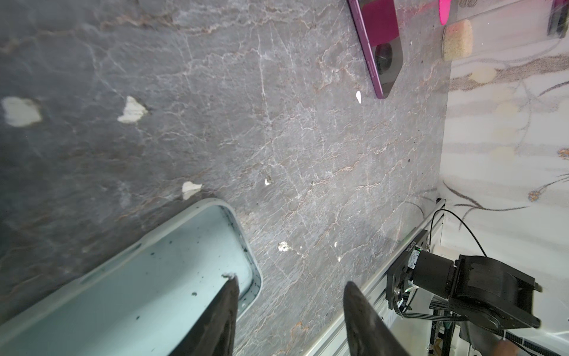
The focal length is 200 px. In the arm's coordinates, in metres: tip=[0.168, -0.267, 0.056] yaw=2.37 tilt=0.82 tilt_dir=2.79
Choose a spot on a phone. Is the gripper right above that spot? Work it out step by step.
Phone: pixel (374, 15)
Where the gripper would land: (237, 251)
Error right in the image ~ 0.147 m
Error up in the image ~ 0.175 m
Image right, in the arm's axes = (cos(yaw), sin(yaw)) = (cos(2.37), sin(2.37)) = (-0.717, 0.697)
Image up, in the arm's axes = (-sin(yaw), cos(yaw)) = (-0.697, -0.717)
Move = error right * image right + error up * image up = 0.147 * (-0.717, 0.697) + 0.175 * (-0.697, -0.717) = (-0.227, -0.023) m
Goal = tip + move = (0.168, -0.267) + (-0.227, -0.023) = (-0.059, -0.290) m
Distance to move = sqrt((-0.227)**2 + (-0.023)**2) = 0.228 m
Lined up (within 0.02 m)? 0.228 >= 0.02, so no
